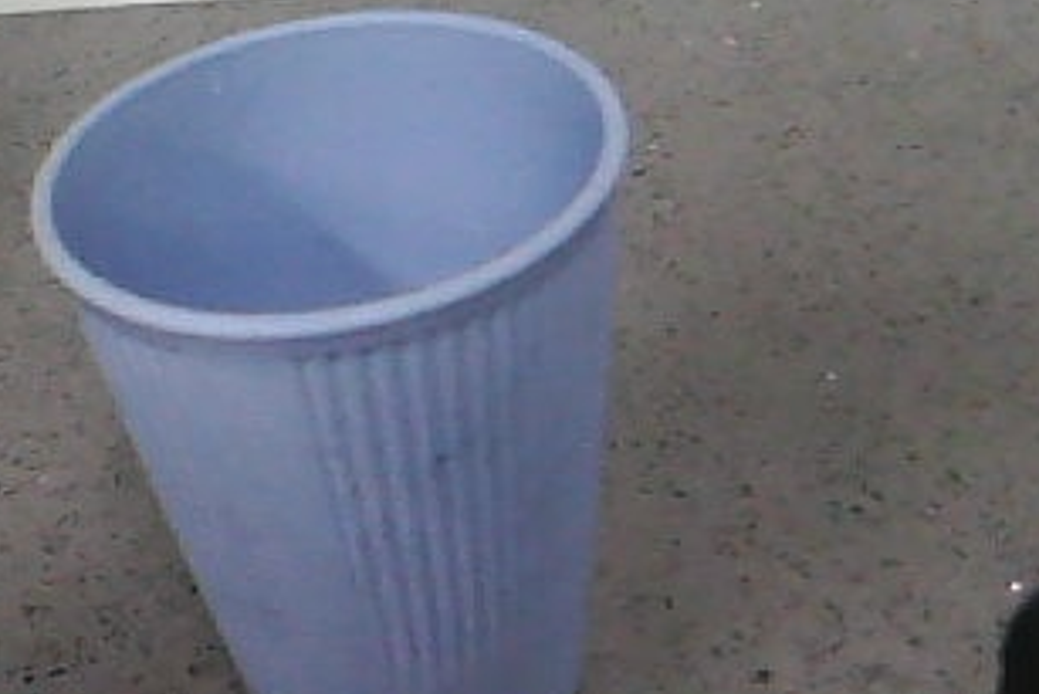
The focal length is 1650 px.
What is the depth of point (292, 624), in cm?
23.5
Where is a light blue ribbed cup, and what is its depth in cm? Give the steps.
Location: (329, 235)
Opposite edges: (262, 31), (574, 692)
Span in the image = √((574 − 262)² + (692 − 31)²) = 731 px
True span ≈ 11.7 cm
Distance = focal length × true span ÷ span in the image = 1650 × 11.7 ÷ 731 = 26.4 cm
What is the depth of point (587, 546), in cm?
25.1
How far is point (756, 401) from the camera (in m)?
0.333
